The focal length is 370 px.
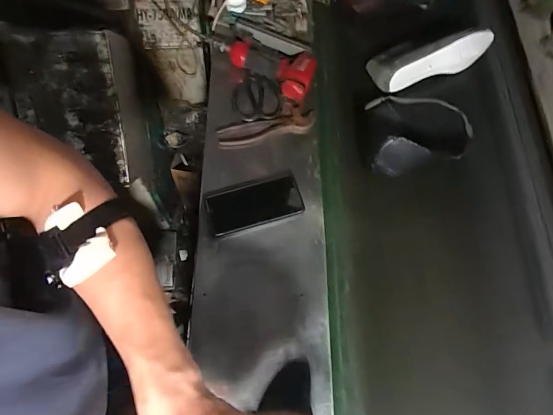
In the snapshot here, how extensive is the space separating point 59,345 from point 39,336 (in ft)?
0.144

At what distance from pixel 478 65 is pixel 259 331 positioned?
780mm

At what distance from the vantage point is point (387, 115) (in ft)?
2.621

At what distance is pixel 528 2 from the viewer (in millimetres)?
943

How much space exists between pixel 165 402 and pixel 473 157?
852 mm

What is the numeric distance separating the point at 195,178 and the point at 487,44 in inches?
36.58

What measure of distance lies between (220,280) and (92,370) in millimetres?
247

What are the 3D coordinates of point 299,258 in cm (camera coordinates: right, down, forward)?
(3.7, 8.8, 64.4)

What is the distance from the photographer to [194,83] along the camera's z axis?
1.327 m

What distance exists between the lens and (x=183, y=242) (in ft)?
4.945

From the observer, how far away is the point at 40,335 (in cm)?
30.0

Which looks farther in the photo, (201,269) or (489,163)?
(489,163)

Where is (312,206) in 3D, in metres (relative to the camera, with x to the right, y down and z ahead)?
(0.062, -0.001, 0.670)

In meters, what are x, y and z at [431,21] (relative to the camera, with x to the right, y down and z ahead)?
(0.419, -0.508, 1.049)

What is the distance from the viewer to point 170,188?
1.420 meters

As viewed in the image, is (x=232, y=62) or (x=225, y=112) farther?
(x=232, y=62)

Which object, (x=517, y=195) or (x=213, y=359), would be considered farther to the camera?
(x=517, y=195)

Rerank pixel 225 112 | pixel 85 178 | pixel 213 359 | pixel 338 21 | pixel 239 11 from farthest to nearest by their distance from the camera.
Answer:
pixel 338 21
pixel 239 11
pixel 225 112
pixel 213 359
pixel 85 178

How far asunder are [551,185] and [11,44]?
3.905ft

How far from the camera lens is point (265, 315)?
0.613m

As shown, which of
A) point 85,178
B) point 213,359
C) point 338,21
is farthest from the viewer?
point 338,21

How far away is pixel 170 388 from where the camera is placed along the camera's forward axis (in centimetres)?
31.4

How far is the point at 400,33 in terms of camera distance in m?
1.106
